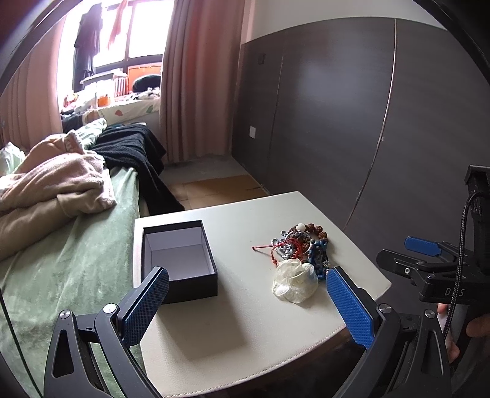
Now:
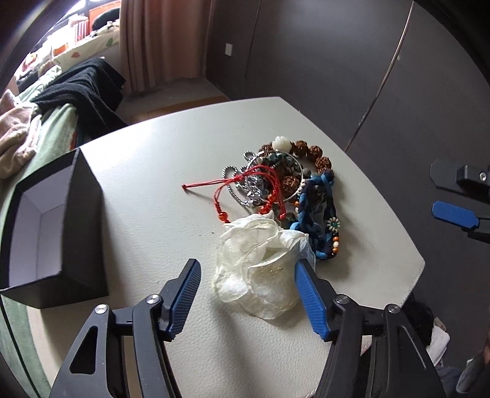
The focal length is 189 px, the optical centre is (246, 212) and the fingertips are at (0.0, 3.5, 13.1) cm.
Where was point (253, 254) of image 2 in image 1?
[291, 273]
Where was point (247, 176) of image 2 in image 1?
[284, 244]
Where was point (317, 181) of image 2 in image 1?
[317, 244]
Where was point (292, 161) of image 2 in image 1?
[306, 236]
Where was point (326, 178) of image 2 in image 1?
[322, 242]
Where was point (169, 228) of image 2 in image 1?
[248, 266]
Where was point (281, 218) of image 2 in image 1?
[301, 261]
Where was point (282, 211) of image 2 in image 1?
[301, 258]
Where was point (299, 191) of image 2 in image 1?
[309, 249]
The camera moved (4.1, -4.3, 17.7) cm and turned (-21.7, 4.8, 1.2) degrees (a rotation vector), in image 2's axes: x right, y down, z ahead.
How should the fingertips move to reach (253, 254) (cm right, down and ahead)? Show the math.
In image 1: (291, 273)
Lens distortion: too large to triangulate
Depth by eye ≈ 11.7 cm
Right of the camera = (x - centre x) × depth / focal length = (253 - 246) × 11.7 / 189 = 0.4 cm
Down from the camera = (y - centre y) × depth / focal length = (254 - 212) × 11.7 / 189 = 2.6 cm
Offset = (right, down, depth) - fingertips = (0.4, 2.6, 11.7) - (0.0, 3.5, 13.1) = (0.4, -0.9, -1.4) cm
If I closed now, would that point be between the fingertips? maybe
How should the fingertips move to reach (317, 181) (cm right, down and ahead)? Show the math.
In image 1: (317, 244)
Lens distortion: too large to triangulate
Depth by eye ≈ 14.6 cm
Right of the camera ≈ 5.8 cm
Down from the camera ≈ -2.6 cm
Offset = (right, down, depth) - fingertips = (5.8, -2.6, 14.6) - (0.0, 3.5, 13.1) = (5.8, -6.1, 1.5) cm
If I closed now, would that point be between the fingertips? no
